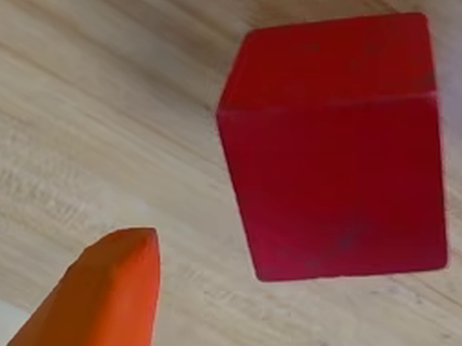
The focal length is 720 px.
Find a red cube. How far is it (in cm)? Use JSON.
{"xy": [337, 148], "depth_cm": 12.7}
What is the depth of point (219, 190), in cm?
18.5
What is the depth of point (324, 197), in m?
0.13
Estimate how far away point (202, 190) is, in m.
0.18
